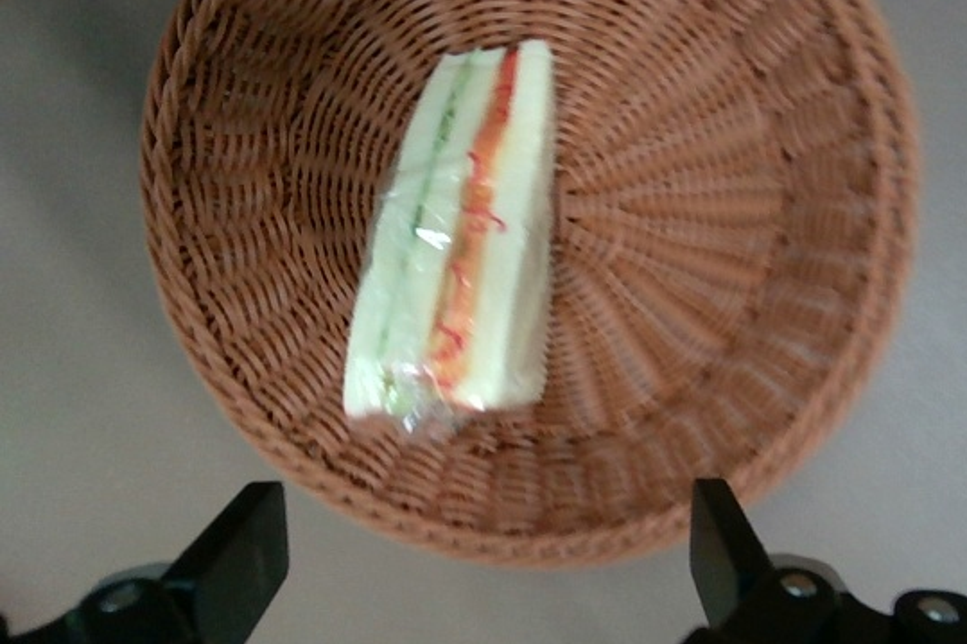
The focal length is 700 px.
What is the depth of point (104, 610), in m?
0.099
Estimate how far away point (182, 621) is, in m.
0.104
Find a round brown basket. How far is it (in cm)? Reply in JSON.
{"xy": [736, 189], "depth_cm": 30.3}
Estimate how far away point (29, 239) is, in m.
0.333
